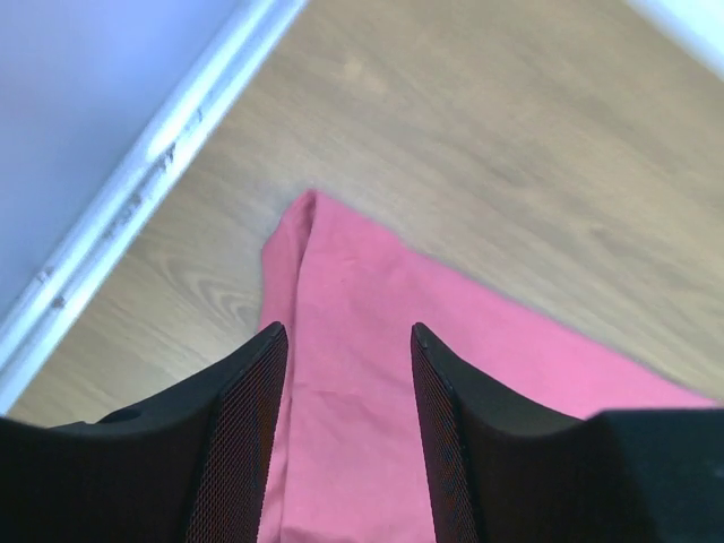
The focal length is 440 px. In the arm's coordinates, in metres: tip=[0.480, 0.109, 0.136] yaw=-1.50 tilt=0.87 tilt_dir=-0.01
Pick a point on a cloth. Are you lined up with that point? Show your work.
Cloth: pixel (347, 291)
Where the gripper would land, going straight down: (337, 305)
Error right in the image ≈ 0.007 m
Error up in the image ≈ 0.009 m
Image right, in the arm's axes = (cos(yaw), sin(yaw)) = (cos(-1.50), sin(-1.50)) = (0.071, -0.997)
Image up, in the arm's axes = (-sin(yaw), cos(yaw)) = (0.997, 0.071)
Move = error right × image right + error up × image up = 0.007 × (0.071, -0.997) + 0.009 × (0.997, 0.071) = (0.009, -0.006) m
Goal = tip + move = (0.480, 0.109) + (0.009, -0.006) = (0.489, 0.103) m
Length of the move = √(0.009² + (-0.006)²) = 0.011 m
Lined up (within 0.02 m)? 0.011 < 0.02, so yes
